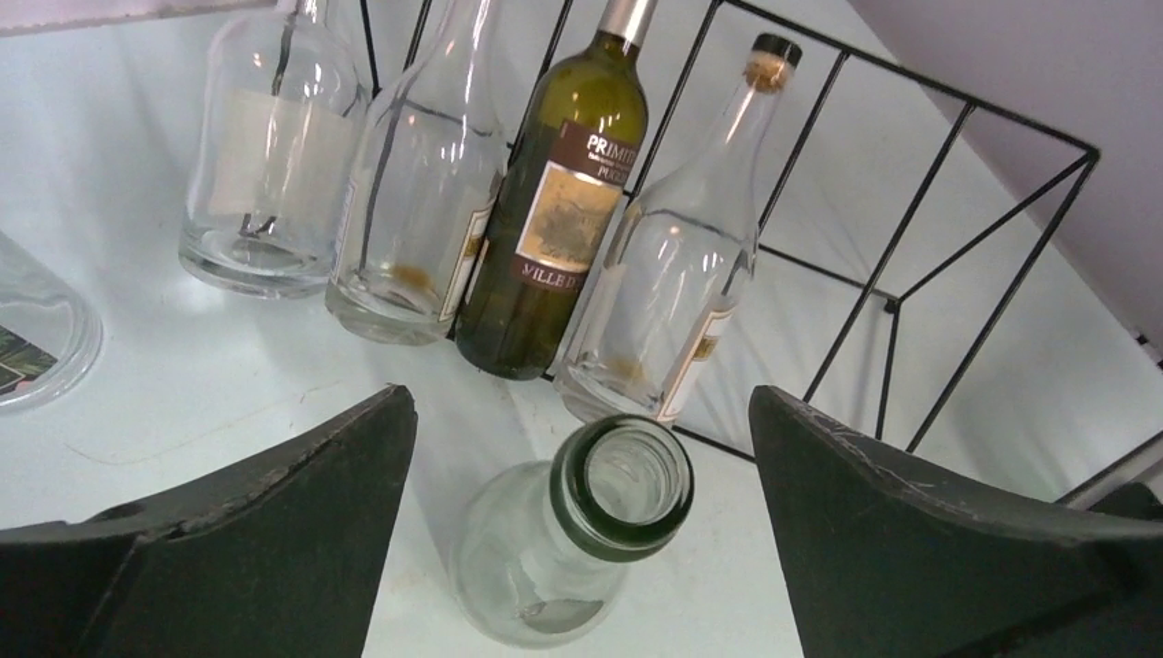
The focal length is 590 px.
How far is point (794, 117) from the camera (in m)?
0.631
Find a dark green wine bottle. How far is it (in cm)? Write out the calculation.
Location: (579, 140)
Edges: (511, 165), (617, 202)
Size in the image = √((617 − 511)² + (202 − 165)²) = 112 px
Real size ≈ 6.9 cm
Distance = focal length × real size / size in the image = 590 × 6.9 / 112 = 36.3 cm
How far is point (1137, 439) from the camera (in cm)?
53.1
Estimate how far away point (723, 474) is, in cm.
44.2
